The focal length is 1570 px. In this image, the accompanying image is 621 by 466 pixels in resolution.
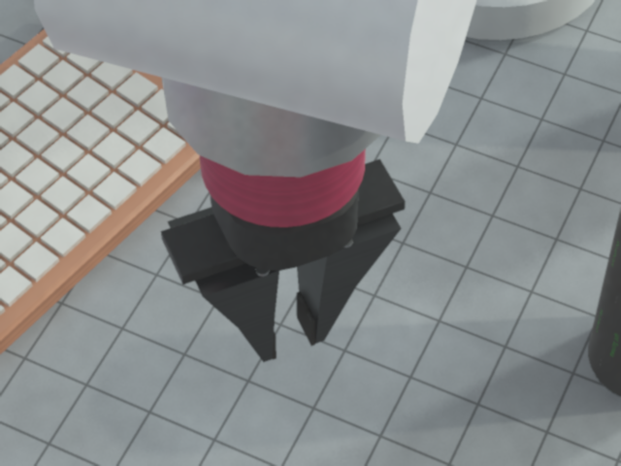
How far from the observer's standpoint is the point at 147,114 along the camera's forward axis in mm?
849

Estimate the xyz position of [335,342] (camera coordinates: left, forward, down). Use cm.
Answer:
(-1.2, 78.1, 5.4)

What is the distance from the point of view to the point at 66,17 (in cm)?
46.9

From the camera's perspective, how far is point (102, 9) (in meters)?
0.462

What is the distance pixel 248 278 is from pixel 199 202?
24.7cm

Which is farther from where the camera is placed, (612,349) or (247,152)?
(612,349)

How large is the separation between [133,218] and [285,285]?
0.087 meters

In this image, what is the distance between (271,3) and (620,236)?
11.18 inches

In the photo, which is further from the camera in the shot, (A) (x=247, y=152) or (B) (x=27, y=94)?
(B) (x=27, y=94)

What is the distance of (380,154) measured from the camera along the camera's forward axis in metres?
0.847

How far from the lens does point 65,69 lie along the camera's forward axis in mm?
864

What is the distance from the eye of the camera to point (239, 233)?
0.570m

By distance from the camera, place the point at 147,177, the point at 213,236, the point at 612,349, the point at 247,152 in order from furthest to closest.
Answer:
the point at 147,177, the point at 612,349, the point at 213,236, the point at 247,152

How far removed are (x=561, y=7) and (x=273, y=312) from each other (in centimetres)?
33.6

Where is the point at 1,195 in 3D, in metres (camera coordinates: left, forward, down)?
(0.161, 0.816, -0.019)

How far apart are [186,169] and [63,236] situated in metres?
0.076

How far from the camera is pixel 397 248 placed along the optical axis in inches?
31.96

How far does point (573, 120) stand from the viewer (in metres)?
0.857

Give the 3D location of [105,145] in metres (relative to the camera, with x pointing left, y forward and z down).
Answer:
(0.109, 0.834, -0.047)

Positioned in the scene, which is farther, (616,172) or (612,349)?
(616,172)

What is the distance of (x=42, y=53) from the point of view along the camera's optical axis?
2.859 feet

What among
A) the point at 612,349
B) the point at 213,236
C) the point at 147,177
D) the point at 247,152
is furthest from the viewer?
the point at 147,177

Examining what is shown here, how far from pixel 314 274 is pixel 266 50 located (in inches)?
7.42
